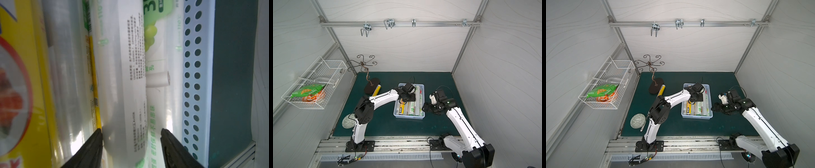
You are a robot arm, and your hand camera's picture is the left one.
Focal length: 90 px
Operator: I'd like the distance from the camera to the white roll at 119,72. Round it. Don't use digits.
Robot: seven centimetres
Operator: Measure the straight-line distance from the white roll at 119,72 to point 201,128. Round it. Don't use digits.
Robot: fourteen centimetres
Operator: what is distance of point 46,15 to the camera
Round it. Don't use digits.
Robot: eight centimetres
